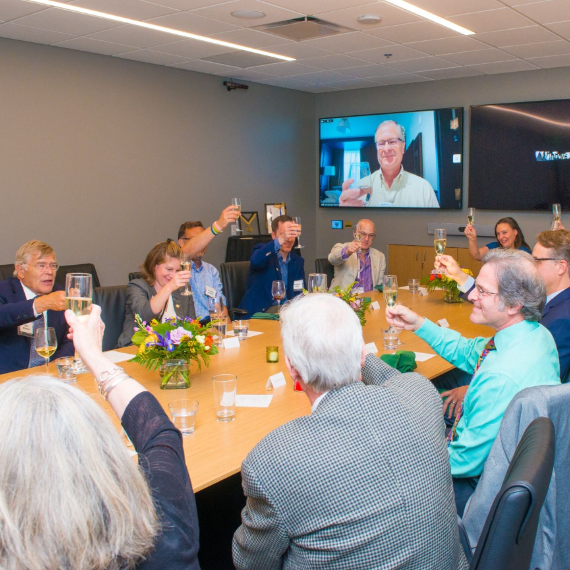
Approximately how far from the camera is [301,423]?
4.48ft

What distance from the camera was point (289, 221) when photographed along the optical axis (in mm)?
4848

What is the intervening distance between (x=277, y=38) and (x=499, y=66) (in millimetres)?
2874

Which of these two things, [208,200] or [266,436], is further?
[208,200]

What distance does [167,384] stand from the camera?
104 inches

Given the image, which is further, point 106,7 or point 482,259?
point 106,7

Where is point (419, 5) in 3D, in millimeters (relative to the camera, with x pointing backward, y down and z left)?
(-4695, -2121, -1017)

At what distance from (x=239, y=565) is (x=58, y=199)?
17.4 feet

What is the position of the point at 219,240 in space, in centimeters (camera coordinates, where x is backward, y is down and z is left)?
(-789, -56, 83)

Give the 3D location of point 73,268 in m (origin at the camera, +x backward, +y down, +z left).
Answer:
(-5.68, -0.15, 1.94)

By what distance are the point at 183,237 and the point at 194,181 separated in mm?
2668

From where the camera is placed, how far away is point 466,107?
777 cm

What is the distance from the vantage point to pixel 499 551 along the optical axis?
1308mm

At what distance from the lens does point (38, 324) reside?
3.27m

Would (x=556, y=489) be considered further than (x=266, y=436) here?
Yes

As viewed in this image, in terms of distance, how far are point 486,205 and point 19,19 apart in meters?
5.52

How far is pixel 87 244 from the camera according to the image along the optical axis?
641cm

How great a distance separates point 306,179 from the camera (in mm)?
9148

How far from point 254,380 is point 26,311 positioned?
1.28m

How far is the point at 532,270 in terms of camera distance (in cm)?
227

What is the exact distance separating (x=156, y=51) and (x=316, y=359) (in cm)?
553

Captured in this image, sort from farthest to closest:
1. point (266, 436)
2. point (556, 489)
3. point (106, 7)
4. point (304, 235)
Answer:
point (304, 235)
point (106, 7)
point (556, 489)
point (266, 436)

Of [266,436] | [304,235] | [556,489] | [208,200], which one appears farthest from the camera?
[304,235]
